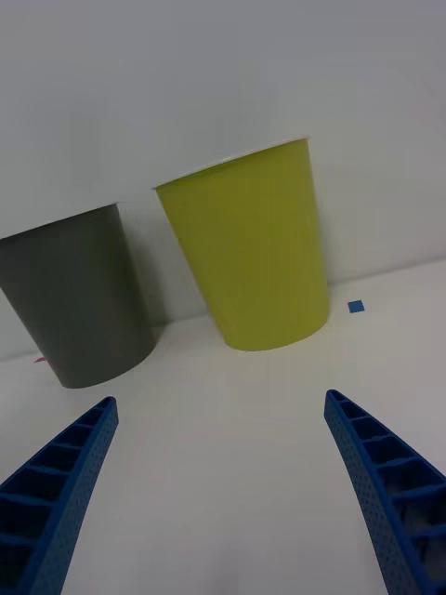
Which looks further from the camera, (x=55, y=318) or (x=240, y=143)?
(x=240, y=143)

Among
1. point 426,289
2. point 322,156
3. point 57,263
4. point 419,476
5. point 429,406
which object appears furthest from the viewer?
point 322,156

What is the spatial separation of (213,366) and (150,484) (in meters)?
0.184

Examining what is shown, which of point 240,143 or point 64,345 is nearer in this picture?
point 64,345

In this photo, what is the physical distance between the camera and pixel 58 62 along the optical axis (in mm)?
530

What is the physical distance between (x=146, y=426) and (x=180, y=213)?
241mm

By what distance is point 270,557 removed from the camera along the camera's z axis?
22.0cm

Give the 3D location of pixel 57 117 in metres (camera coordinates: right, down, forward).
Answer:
(-0.255, -0.281, 0.561)

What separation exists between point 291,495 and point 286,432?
0.065 meters

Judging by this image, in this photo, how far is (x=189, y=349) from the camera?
1.777ft

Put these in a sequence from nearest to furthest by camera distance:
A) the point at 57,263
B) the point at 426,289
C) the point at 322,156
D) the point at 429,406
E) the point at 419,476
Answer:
the point at 419,476 → the point at 429,406 → the point at 57,263 → the point at 426,289 → the point at 322,156

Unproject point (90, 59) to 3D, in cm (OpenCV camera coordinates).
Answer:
(-19.0, -34.7, 52.3)

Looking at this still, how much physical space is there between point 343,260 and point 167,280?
30.2cm

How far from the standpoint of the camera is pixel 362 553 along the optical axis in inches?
8.12

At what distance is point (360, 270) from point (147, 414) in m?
0.407

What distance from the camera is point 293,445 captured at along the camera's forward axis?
30.0cm

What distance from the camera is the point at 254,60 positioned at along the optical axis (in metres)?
0.502

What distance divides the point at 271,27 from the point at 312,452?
52.4 cm

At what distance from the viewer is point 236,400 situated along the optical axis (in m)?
0.386

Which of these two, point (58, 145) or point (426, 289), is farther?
point (58, 145)

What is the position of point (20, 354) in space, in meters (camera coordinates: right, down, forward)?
(-0.421, 0.118, 0.760)

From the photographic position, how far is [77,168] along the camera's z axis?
1.933 ft

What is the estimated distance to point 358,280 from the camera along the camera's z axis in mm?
595
